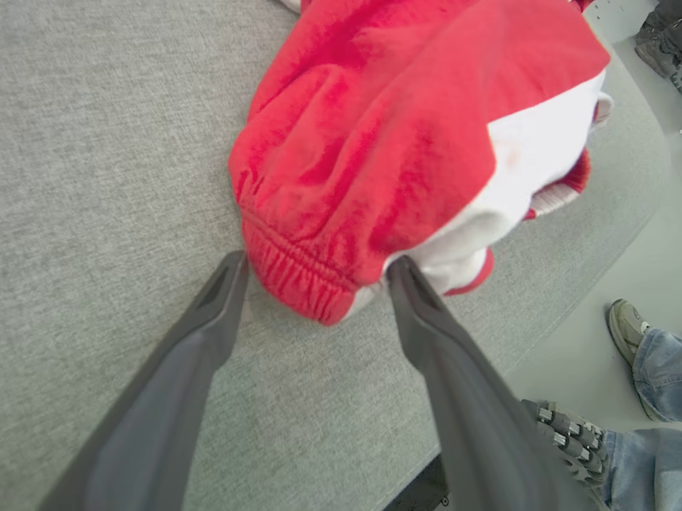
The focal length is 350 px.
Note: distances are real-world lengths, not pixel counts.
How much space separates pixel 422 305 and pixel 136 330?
8.7 centimetres

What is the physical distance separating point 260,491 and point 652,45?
9.896 ft

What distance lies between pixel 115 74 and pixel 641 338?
1.065m

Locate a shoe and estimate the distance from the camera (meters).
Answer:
(624, 327), 0.834 meters

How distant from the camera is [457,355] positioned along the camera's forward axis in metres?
0.076

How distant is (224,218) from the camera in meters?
0.126

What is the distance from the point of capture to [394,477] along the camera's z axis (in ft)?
0.483

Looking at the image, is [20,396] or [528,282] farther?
[528,282]

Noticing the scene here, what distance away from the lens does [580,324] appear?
79.7 cm

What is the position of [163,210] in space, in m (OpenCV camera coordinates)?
(-0.062, -0.016, 0.116)

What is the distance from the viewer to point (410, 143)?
91 mm

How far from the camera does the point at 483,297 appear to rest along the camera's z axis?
7.65 inches

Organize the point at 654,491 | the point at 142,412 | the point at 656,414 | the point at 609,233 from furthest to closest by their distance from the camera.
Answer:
the point at 656,414 > the point at 654,491 > the point at 609,233 > the point at 142,412

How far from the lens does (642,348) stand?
812 mm

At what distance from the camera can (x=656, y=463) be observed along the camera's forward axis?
546 millimetres

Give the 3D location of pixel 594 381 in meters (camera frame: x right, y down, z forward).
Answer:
(0.523, 0.260, 0.758)

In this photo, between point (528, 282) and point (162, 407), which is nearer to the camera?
point (162, 407)

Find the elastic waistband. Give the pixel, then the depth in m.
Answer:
(293, 277), 0.102 m

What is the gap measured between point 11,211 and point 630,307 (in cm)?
108.5
